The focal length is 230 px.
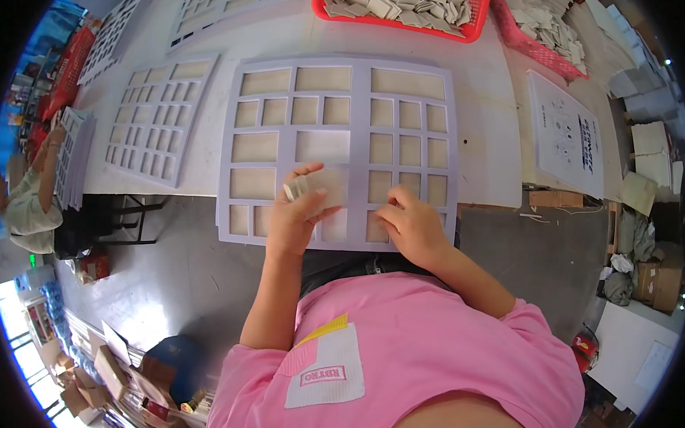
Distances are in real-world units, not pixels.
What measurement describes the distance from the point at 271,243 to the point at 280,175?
0.130 metres

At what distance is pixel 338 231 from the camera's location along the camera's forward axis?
0.388m

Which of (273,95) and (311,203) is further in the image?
(273,95)

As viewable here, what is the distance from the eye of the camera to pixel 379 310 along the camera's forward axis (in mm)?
261

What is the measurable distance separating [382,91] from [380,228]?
0.785ft

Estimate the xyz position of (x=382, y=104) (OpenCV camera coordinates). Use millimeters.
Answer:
(69, -189, 368)

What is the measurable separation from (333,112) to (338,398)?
0.403m

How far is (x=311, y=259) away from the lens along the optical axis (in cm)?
45.1

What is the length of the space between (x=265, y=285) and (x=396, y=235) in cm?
20.2

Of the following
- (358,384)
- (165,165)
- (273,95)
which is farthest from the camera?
(165,165)

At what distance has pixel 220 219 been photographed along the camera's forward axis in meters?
0.388

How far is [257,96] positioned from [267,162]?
0.429 feet

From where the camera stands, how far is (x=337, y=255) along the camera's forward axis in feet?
1.441

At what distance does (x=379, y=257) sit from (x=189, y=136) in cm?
49.0

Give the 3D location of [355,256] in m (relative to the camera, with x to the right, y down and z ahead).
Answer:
(0.025, 0.080, 0.433)

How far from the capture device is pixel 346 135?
371mm

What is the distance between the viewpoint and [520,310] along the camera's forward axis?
261 millimetres

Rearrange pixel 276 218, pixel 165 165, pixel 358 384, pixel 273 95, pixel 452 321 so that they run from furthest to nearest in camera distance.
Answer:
1. pixel 165 165
2. pixel 273 95
3. pixel 276 218
4. pixel 452 321
5. pixel 358 384

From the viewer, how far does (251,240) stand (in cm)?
39.1

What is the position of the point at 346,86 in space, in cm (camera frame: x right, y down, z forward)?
(0.7, -22.5, 36.8)

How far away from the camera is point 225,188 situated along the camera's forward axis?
38.3cm

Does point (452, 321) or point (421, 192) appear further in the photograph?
point (421, 192)

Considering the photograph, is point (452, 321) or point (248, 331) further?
point (248, 331)
